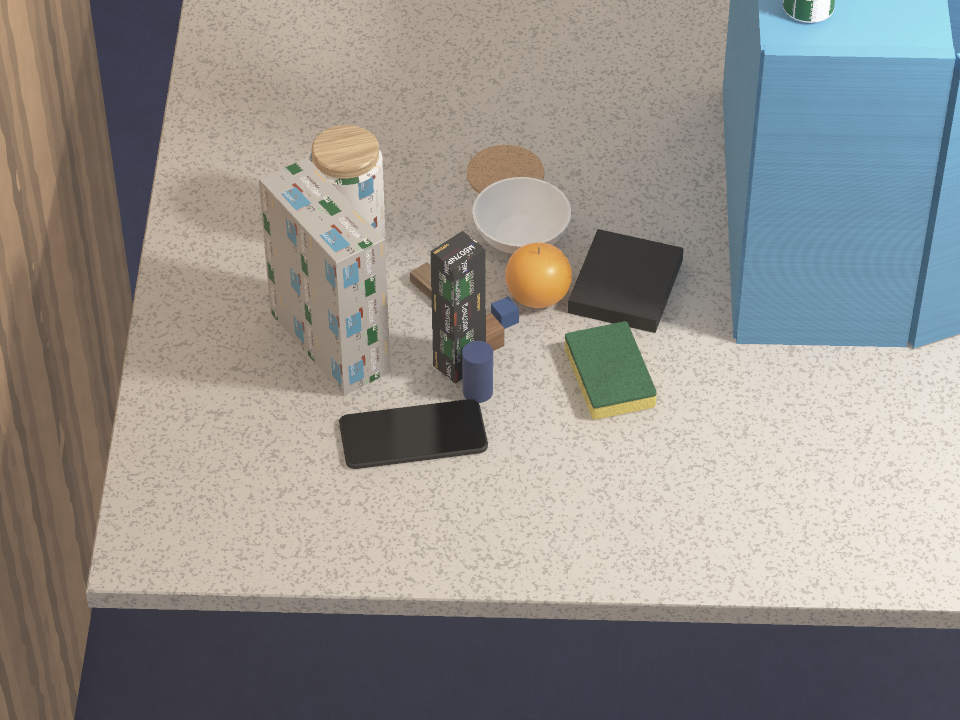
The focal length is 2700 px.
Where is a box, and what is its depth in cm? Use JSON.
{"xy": [326, 275], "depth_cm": 288.8}
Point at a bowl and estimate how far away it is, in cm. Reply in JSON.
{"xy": [521, 213], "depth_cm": 319.1}
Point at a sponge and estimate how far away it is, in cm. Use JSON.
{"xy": [610, 370], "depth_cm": 299.6}
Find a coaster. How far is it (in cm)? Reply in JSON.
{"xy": [502, 166], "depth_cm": 324.8}
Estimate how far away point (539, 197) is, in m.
3.187
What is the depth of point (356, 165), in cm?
304.5
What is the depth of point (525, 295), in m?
3.057
